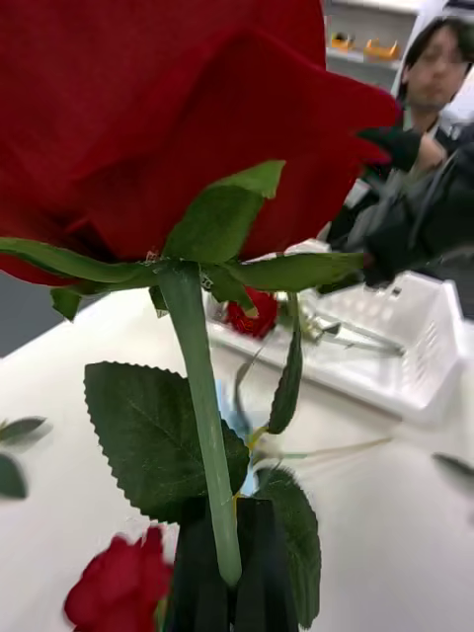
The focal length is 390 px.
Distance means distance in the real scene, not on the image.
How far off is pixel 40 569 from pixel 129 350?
28.8 cm

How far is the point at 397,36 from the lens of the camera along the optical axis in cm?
410.4

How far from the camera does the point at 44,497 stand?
14.12 inches

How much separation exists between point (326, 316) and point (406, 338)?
14.9 cm

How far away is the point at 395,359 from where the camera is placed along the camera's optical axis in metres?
0.639

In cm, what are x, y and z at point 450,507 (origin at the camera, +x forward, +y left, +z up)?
(43.0, -24.2, -21.5)

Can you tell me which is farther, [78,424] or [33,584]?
[78,424]

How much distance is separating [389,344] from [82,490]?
531 mm

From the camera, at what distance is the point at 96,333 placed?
0.569 metres

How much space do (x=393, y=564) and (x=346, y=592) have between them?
0.061 metres

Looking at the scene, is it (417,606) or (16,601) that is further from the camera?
(417,606)

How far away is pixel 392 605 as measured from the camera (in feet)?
1.103

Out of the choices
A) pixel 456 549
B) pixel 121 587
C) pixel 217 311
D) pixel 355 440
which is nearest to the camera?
pixel 121 587

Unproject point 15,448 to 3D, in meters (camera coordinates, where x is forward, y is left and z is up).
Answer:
(0.393, 0.225, -0.136)

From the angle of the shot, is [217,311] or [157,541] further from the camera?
[217,311]

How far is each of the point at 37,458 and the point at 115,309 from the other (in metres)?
0.283

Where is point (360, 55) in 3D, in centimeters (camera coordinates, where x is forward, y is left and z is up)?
(422.9, -139.1, 288.1)

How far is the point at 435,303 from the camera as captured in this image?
672mm

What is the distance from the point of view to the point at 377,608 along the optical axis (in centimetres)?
33.2

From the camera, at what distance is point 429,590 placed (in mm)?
353

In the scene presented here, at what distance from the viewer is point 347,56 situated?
4282mm

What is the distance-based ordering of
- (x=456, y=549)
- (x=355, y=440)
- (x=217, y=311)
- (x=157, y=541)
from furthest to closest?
(x=217, y=311) > (x=355, y=440) > (x=456, y=549) > (x=157, y=541)

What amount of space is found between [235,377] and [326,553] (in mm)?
244
